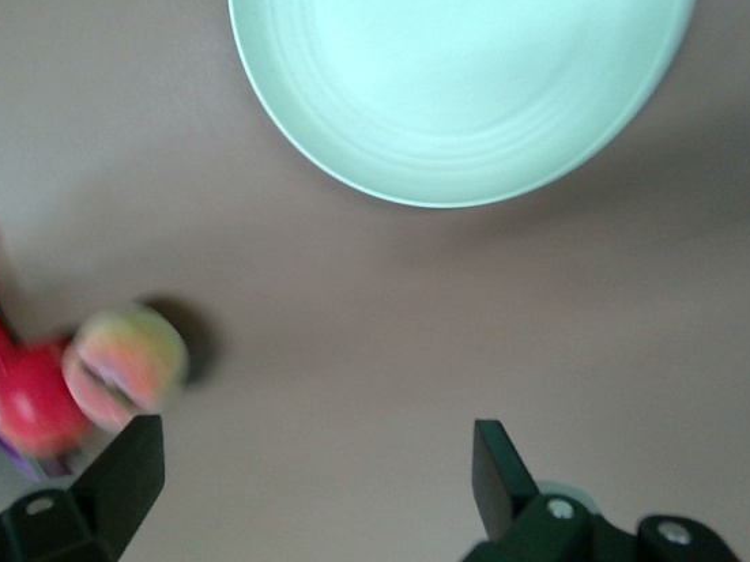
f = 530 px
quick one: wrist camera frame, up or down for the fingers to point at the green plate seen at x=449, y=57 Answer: Up
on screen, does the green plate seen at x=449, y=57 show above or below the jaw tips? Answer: Above
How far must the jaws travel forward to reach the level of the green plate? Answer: 0.143 m
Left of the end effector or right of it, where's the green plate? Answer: Right
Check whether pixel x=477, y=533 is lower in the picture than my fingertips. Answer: Yes
